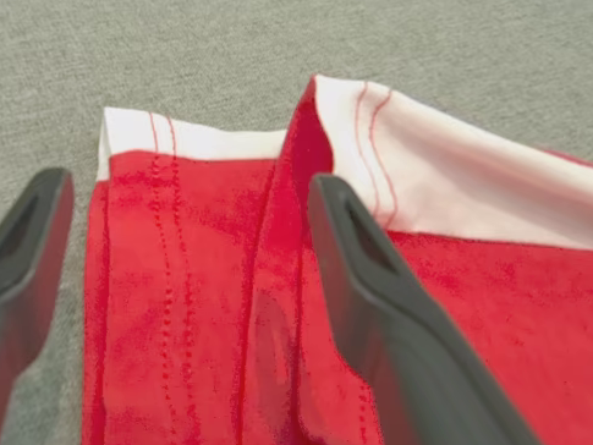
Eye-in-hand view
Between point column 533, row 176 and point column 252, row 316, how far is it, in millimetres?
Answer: Approximately 70 millimetres.
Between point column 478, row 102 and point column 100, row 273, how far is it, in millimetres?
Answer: Approximately 136 millimetres.
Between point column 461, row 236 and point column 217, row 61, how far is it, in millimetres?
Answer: Approximately 88 millimetres.
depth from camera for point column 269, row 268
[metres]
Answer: Approximately 0.131 metres.
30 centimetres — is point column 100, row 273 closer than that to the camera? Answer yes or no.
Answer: Yes.
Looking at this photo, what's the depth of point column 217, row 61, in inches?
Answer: Approximately 7.2 inches.
